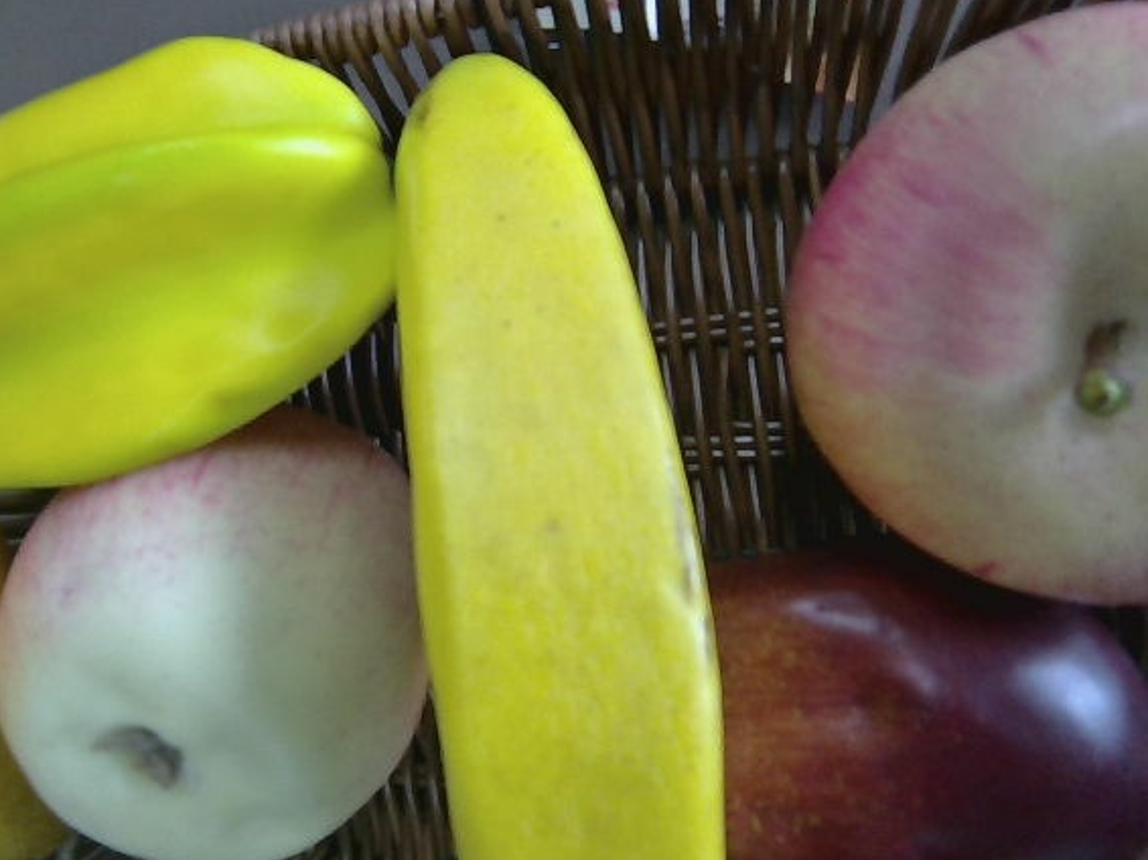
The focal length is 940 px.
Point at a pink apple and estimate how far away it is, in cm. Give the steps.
Position in the image: (970, 282)
Endpoints: (967, 51), (967, 568)
Span in the image = 568 - 51 = 517 px
True span ~ 7.0 cm
Distance from the camera = focal length * true span / span in the image = 940 * 7.0 / 517 = 12.7 cm
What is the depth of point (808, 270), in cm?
13.5
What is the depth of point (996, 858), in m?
0.137
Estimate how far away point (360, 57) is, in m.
0.177
